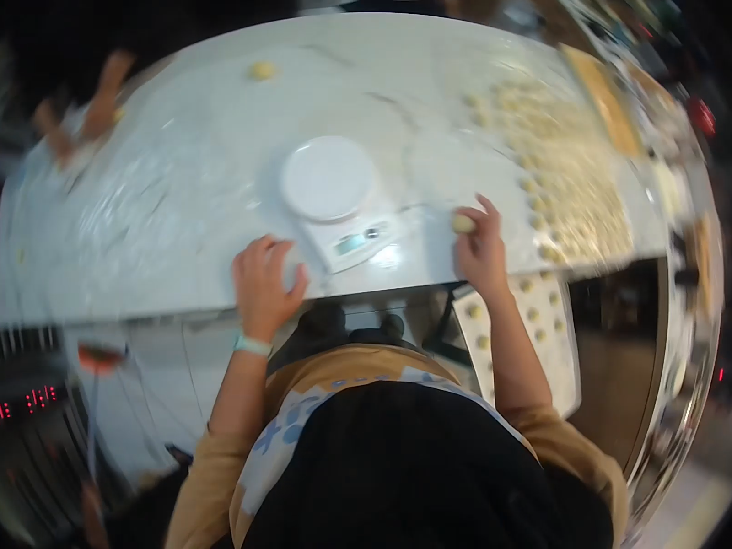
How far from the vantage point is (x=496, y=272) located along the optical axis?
0.361m

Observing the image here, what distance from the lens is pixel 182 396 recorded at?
43.24 inches

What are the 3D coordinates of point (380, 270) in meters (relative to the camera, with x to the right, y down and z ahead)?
(0.021, -0.005, 0.409)

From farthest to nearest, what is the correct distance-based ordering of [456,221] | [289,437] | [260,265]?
1. [456,221]
2. [260,265]
3. [289,437]

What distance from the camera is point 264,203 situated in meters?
0.395

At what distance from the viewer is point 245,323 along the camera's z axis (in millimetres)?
366

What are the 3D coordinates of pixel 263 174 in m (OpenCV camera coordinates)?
(-0.157, -0.155, 0.396)

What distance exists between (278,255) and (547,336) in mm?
808

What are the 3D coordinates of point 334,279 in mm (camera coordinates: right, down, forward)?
(-45, 7, 403)

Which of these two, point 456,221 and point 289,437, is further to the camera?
point 456,221

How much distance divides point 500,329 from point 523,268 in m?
0.142

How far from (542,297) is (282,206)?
0.753 m

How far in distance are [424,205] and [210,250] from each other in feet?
1.112

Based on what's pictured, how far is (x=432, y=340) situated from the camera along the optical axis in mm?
1202

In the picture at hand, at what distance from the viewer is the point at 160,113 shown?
370 millimetres

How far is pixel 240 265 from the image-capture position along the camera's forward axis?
365mm

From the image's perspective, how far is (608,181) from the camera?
1.372 ft

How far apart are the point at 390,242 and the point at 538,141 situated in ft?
1.169

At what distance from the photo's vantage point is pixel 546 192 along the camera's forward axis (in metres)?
0.417

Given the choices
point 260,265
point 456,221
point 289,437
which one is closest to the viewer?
point 289,437

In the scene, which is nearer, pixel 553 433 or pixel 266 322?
pixel 553 433

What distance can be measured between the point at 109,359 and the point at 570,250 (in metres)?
1.973
